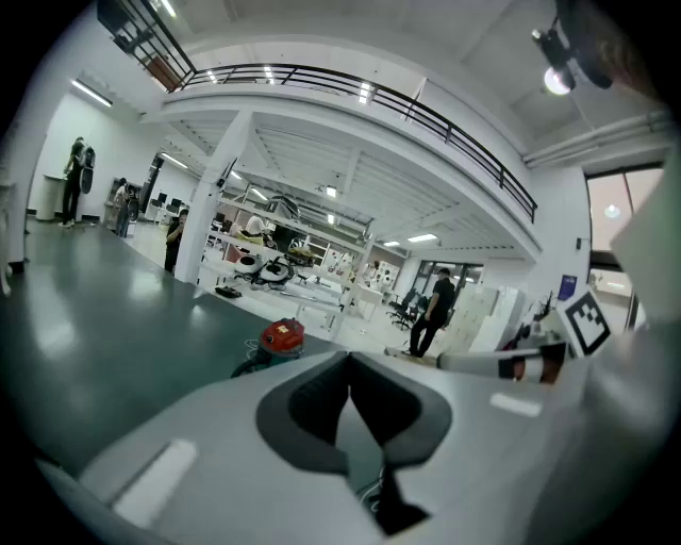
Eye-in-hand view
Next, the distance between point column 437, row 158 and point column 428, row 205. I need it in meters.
1.399

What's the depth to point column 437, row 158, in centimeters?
158.7

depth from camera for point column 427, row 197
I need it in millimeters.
2599

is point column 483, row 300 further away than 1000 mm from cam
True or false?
true

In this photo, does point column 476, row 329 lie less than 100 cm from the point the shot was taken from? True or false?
false

